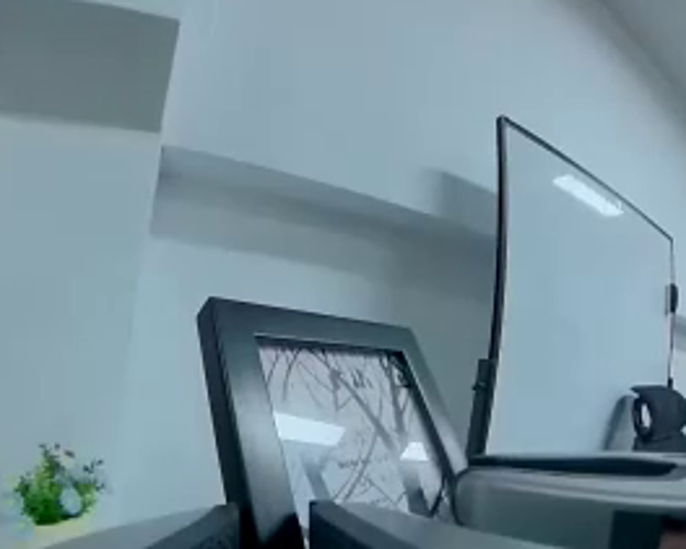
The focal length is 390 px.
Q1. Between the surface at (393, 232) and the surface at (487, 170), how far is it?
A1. 32.7cm

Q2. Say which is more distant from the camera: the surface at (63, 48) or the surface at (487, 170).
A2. the surface at (487, 170)

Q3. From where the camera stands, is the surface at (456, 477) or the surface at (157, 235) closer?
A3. the surface at (456, 477)

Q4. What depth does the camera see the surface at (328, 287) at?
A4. 98.9cm

